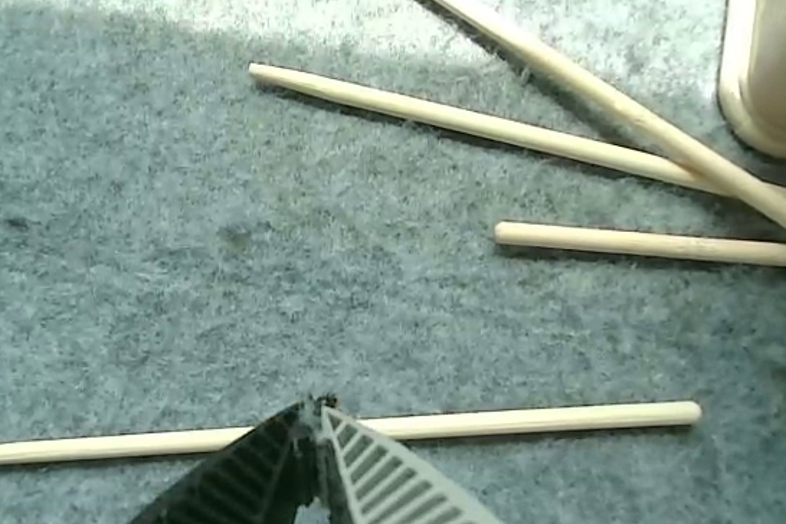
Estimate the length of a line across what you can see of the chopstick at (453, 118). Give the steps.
Real size ≈ 12.4 cm
Edges: (250, 70), (706, 179)
Size in pixels = sqrt((706 - 250)^2 + (179 - 70)^2) = 469 px
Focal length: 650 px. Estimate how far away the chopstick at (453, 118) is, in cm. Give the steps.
Distance from the camera = focal length * real size / size in pixels = 650 * 12.4 / 469 = 17.2 cm
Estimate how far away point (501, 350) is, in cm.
16.7
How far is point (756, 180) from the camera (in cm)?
16.1
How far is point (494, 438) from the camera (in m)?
0.16
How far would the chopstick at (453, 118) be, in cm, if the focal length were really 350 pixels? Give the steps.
Distance from the camera = focal length * real size / size in pixels = 350 * 12.4 / 469 = 9.3 cm
